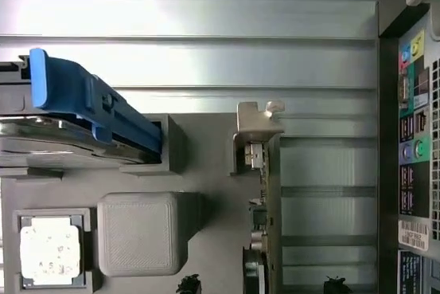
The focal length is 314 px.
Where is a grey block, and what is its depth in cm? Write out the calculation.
Position in the image: (141, 233)
Edges: (152, 192), (152, 276)
Size in the image = 276 - 192 = 84 px
Actual size ≈ 2.9 cm
Depth = focal length * actual size / size in the image = 314 * 2.9 / 84 = 10.8 cm
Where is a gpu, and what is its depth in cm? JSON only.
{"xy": [262, 260], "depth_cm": 17.6}
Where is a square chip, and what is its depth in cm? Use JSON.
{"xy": [51, 249], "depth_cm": 22.9}
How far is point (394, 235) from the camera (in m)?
0.238
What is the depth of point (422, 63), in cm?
20.6
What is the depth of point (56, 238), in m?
0.229
